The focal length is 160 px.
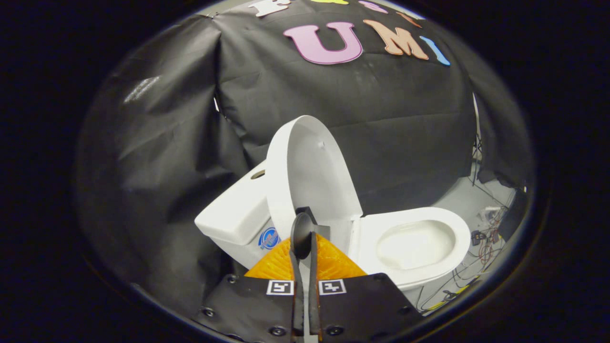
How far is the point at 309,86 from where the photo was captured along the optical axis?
1.689 feet

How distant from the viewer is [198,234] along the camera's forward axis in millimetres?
288

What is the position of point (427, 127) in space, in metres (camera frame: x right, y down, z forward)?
(0.574, -0.277, 0.557)

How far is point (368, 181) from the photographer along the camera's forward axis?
0.688 m

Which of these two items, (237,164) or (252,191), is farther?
(237,164)

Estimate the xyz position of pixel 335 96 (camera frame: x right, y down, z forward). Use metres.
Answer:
(0.105, -0.364, 0.531)

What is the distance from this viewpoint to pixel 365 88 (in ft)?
1.663

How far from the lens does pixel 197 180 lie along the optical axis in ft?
1.096

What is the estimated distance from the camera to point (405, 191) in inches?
27.84

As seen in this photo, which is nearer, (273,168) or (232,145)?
(273,168)

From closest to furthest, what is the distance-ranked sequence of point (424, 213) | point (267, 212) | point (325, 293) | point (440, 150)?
point (325, 293)
point (267, 212)
point (424, 213)
point (440, 150)

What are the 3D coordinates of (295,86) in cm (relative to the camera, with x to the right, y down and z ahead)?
(-5.2, -41.1, 51.4)

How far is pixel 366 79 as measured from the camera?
487 mm

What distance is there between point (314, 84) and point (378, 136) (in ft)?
1.194

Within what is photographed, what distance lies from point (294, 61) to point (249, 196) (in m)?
0.622

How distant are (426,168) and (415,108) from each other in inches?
14.16

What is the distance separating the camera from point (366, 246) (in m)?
0.379

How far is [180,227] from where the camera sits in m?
0.254

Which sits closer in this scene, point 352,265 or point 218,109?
point 352,265

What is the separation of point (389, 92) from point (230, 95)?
2.194 ft

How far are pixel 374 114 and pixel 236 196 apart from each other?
0.606m

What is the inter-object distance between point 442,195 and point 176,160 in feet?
4.275

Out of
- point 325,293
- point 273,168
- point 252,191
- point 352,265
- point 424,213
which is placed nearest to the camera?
point 325,293
